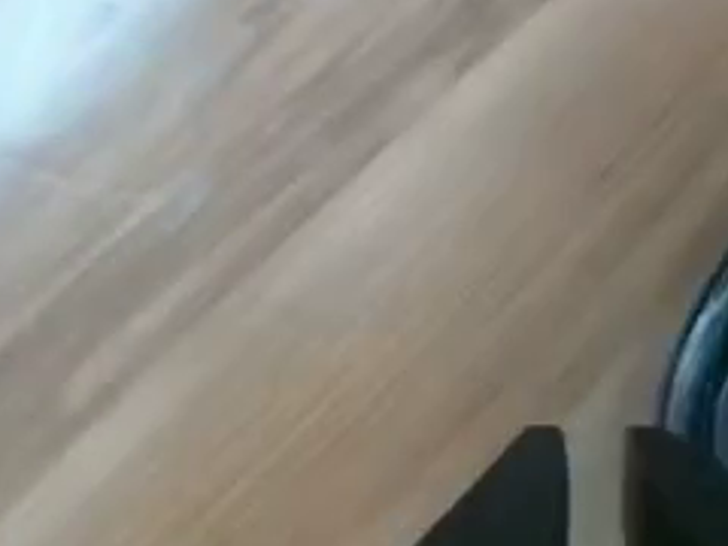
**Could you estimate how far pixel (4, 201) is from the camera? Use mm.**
124mm

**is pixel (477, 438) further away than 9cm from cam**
yes

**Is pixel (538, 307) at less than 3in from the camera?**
no

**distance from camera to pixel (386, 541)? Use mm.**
130mm

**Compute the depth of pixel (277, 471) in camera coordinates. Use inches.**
5.0in

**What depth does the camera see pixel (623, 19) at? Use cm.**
13.8cm

